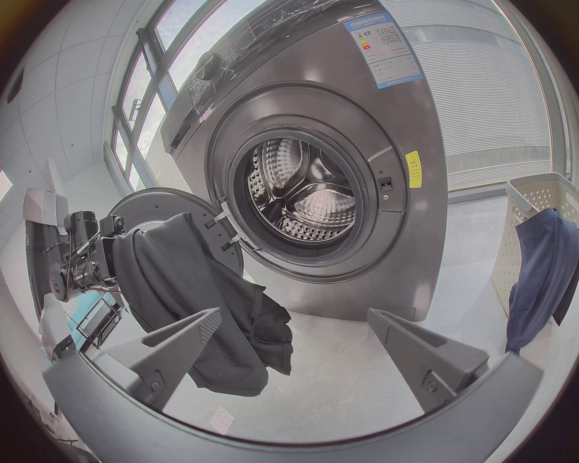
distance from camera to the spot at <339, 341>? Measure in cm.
45.1
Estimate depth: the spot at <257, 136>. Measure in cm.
25.6
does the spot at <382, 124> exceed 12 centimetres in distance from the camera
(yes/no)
Yes
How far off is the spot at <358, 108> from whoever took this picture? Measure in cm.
17.0
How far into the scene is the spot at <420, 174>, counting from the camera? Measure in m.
0.179
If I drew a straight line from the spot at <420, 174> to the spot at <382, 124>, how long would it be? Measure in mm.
91
